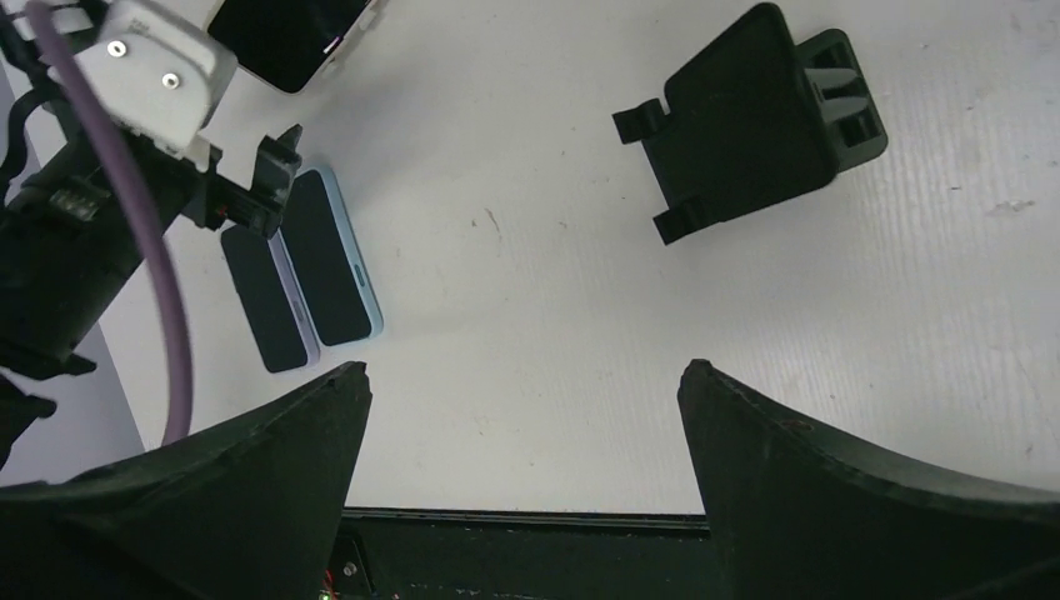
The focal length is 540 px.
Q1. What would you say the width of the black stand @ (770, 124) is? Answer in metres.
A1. ~0.068 metres

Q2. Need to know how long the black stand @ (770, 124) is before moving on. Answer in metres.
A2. ~0.107 metres

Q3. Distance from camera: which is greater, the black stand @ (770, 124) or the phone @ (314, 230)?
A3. the phone

